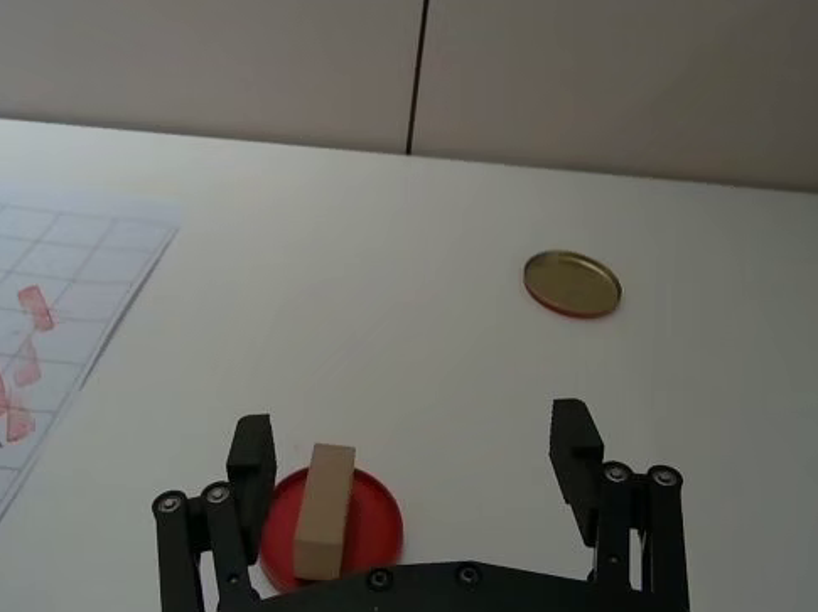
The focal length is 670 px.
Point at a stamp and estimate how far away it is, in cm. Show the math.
Position in the image: (328, 511)
Edge pixels: (301, 509), (346, 515)
Size in pixels = sqrt((346 - 301)^2 + (515 - 509)^2) = 45 px
True size ≈ 1.8 cm
Distance from the camera = focal length * true size / size in pixels = 670 * 1.8 / 45 = 26.8 cm
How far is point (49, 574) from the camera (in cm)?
27.1
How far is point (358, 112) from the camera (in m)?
0.549
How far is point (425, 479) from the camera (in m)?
0.325
